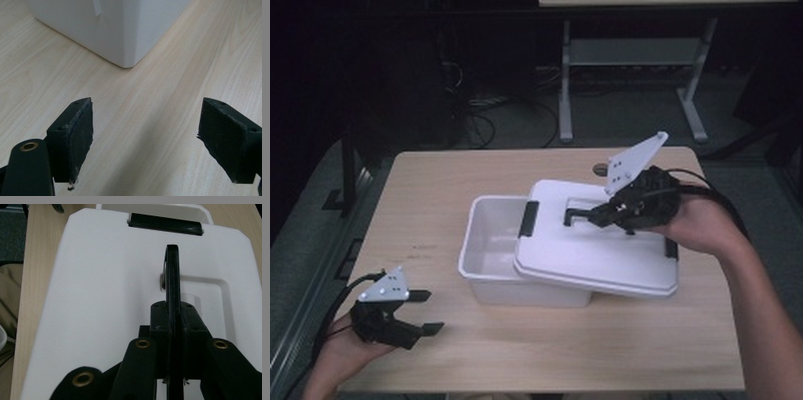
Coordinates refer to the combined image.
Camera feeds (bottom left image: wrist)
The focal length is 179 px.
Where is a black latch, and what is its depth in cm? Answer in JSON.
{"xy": [165, 224], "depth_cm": 16.2}
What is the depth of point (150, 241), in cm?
15.7
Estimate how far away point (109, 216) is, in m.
0.162
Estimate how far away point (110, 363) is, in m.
0.099
